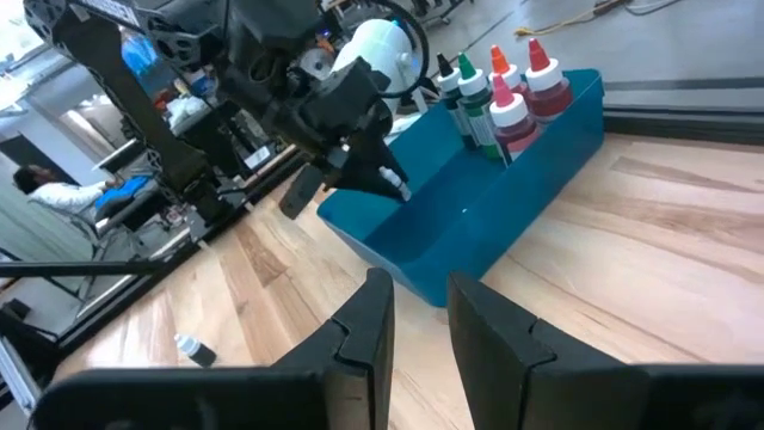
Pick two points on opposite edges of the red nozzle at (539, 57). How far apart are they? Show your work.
Physical size ≈ 2.3 cm
Opposite edges: (538, 40), (540, 70)
Size in the image = sqrt((540 - 538)^2 + (70 - 40)^2) = 30 px
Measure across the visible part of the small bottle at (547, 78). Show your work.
Physical size ≈ 3.0 cm
Opposite edges: (528, 81), (565, 77)
Size in the image = sqrt((565 - 528)^2 + (81 - 77)^2) = 37 px
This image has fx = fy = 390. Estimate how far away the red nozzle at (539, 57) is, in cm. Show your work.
Depth = focal length * physical size / size in the image = 390 * 2.3 / 30 = 29.9 cm
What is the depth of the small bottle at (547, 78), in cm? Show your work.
Depth = focal length * physical size / size in the image = 390 * 3.0 / 37 = 31.6 cm
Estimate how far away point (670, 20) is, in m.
2.182
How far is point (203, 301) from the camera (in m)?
0.554
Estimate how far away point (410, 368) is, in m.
0.291
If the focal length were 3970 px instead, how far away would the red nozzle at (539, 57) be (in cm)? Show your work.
Depth = focal length * physical size / size in the image = 3970 * 2.3 / 30 = 304.4 cm
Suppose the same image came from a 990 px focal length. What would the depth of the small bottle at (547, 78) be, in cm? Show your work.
Depth = focal length * physical size / size in the image = 990 * 3.0 / 37 = 80.3 cm
